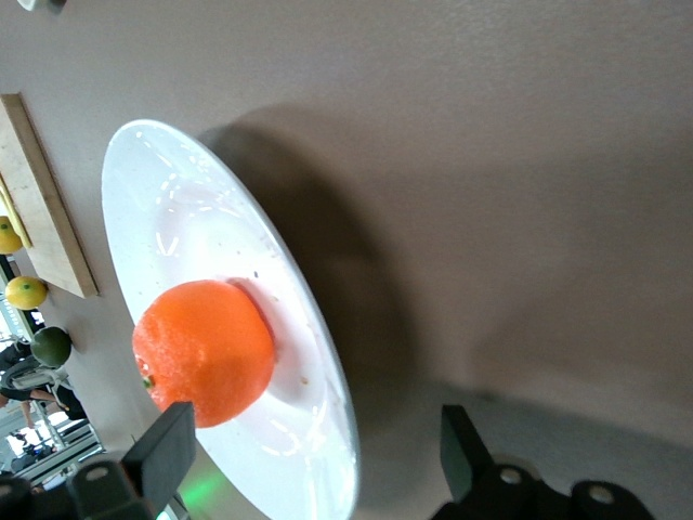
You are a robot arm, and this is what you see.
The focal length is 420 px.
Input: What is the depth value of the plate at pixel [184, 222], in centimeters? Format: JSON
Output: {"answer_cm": 23.3}
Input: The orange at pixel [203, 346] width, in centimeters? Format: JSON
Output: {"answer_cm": 6.2}
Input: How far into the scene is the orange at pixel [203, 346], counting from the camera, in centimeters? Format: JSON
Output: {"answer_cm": 18.8}
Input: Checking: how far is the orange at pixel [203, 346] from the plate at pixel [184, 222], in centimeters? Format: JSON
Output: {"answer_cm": 7.9}
